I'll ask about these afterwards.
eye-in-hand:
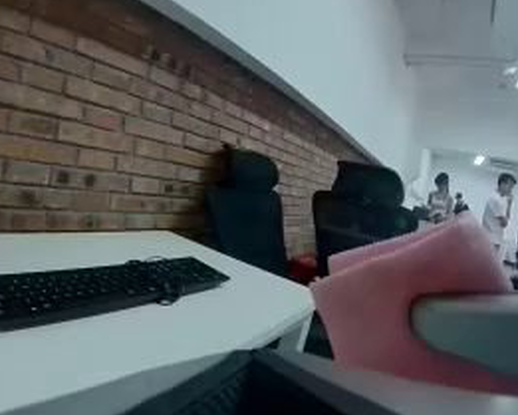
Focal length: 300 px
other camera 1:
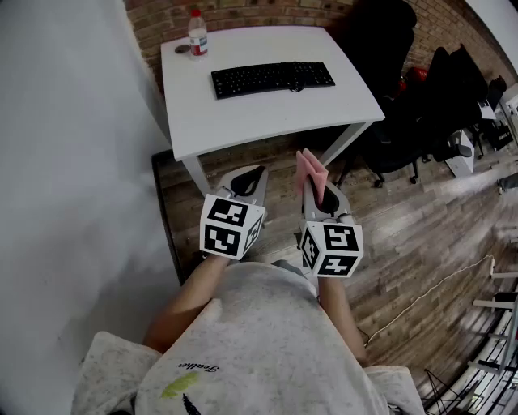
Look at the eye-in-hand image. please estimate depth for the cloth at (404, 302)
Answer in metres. 0.14
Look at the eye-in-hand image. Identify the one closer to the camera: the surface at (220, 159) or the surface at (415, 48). surface at (220, 159)
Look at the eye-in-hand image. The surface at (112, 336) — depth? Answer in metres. 0.36
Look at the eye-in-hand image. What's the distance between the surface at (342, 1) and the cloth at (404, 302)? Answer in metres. 1.94
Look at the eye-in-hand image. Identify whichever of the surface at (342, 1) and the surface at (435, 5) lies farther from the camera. surface at (435, 5)
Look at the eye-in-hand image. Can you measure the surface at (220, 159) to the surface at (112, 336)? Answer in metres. 0.92
